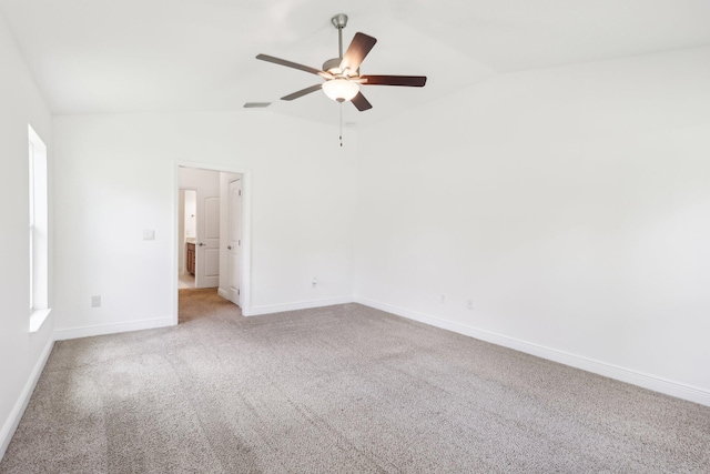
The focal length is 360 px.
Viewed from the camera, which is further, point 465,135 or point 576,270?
point 465,135

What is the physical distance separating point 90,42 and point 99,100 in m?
1.40

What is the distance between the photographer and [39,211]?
3.47m

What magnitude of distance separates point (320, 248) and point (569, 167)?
355cm

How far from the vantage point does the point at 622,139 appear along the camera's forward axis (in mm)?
3137

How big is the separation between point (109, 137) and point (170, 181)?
0.77 meters

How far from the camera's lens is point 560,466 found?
6.57 feet

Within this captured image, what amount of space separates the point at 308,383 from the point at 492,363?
1763 mm

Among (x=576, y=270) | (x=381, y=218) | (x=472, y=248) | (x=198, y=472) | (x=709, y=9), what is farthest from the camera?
(x=381, y=218)

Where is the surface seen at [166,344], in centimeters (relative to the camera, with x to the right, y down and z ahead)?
(-200, 114, 388)

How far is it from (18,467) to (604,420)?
353 cm

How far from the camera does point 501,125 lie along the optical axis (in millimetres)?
4000

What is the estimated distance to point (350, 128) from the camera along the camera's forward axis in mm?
5965

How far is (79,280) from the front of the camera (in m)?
4.04

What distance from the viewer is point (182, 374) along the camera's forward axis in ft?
10.3

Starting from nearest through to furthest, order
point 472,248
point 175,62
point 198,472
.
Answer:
point 198,472, point 175,62, point 472,248

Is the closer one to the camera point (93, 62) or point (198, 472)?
point (198, 472)

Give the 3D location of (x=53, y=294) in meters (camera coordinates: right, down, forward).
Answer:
(-3.20, 0.61, 3.87)

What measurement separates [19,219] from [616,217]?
15.1 feet

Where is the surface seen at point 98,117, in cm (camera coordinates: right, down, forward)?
(-287, -134, 408)

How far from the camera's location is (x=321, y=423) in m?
2.39

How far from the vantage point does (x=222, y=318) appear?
4.99 m

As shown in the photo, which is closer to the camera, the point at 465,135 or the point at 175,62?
the point at 175,62
